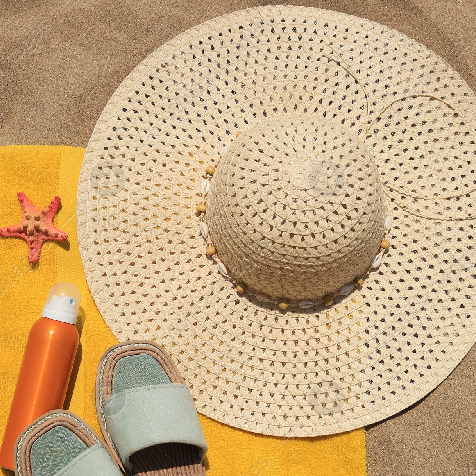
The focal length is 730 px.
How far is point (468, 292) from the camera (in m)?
0.729
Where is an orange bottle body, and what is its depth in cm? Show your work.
Pixel: (41, 379)
Edge pixels: (3, 466), (62, 322)
Apparent span = √((62 − 3)² + (466 − 322)²) = 156 px
True span ≈ 15.4 cm
Distance = focal length × true span / apparent span = 730 × 15.4 / 156 = 72.1 cm
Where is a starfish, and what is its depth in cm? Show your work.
Pixel: (35, 226)
Edge pixels: (25, 240), (56, 196)
Apparent span = √((56 − 25)² + (240 − 196)²) = 54 px
True span ≈ 5.6 cm
Distance = focal length × true span / apparent span = 730 × 5.6 / 54 = 75.7 cm
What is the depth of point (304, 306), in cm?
72.1
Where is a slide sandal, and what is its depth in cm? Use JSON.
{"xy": [162, 463], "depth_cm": 73.3}
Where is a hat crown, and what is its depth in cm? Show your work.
Pixel: (297, 207)
Edge pixels: (291, 117), (301, 298)
Apparent span = √((301 − 291)² + (298 − 117)²) = 181 px
True span ≈ 16.2 cm
Distance = focal length × true span / apparent span = 730 × 16.2 / 181 = 65.3 cm
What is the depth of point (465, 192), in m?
0.732
